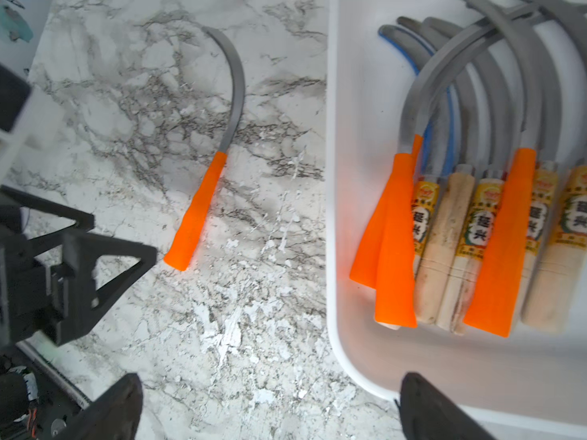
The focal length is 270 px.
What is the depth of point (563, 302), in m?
0.21
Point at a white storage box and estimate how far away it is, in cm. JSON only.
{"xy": [563, 384], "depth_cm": 20.7}
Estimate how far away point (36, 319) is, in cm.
16.2
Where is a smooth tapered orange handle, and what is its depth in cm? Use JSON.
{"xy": [178, 258], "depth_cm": 32.5}
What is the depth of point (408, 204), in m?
0.24
